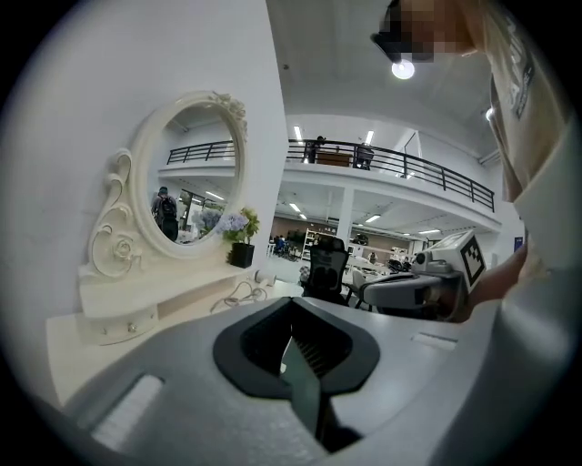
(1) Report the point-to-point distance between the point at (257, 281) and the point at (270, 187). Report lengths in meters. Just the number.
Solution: 0.773
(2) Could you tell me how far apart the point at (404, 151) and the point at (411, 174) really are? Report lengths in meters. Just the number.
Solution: 2.268
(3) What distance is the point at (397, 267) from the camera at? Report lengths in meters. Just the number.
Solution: 2.729
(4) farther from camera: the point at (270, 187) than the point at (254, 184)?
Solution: yes
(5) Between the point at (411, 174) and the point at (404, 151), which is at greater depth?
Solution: point at (404, 151)
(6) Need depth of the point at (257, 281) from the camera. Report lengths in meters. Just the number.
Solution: 0.766
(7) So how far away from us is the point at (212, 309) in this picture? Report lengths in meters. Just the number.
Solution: 0.402
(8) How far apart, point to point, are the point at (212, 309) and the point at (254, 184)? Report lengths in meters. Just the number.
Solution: 0.722
